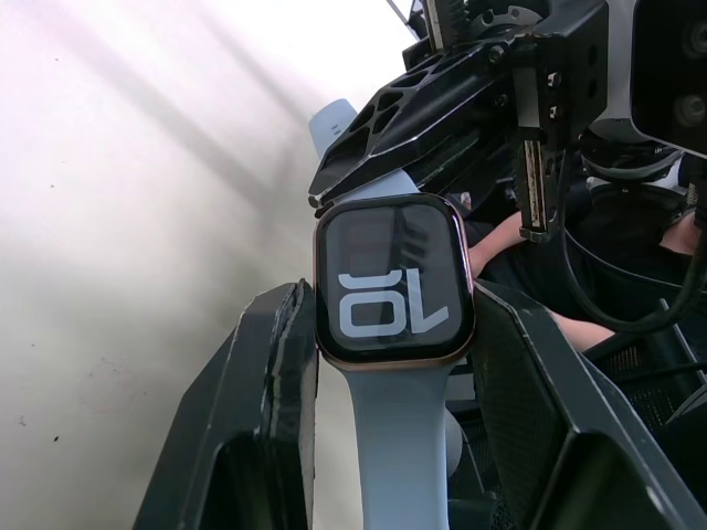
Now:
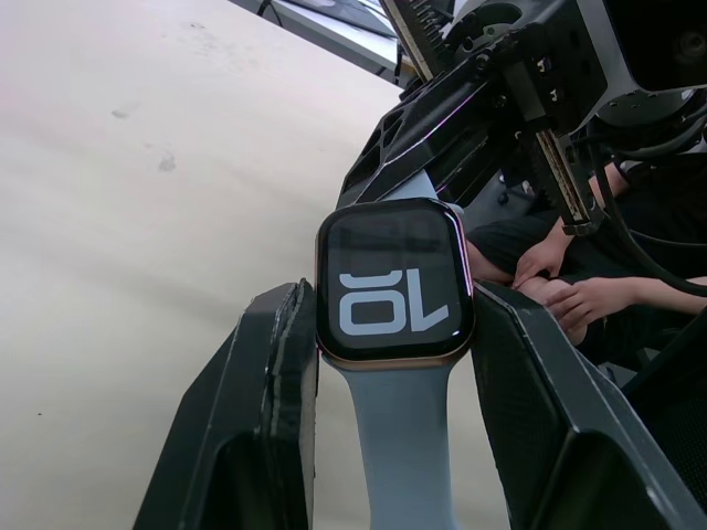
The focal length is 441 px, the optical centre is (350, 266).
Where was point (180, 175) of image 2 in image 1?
out of view
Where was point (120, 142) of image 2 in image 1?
out of view
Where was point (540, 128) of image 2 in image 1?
moved
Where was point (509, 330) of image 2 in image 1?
on the gripper
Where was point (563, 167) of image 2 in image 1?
moved
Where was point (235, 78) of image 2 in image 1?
out of view
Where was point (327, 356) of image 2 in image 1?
on the gripper
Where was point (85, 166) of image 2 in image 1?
out of view
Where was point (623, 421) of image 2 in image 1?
on the gripper
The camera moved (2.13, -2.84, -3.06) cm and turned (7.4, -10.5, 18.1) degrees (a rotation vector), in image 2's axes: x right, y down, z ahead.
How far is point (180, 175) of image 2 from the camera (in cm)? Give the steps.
Match in image 1: out of view, so can't triangulate
Estimated depth ≈ 25.3 cm
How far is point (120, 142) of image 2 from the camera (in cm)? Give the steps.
Match in image 1: out of view, so can't triangulate
Estimated depth ≈ 25.1 cm
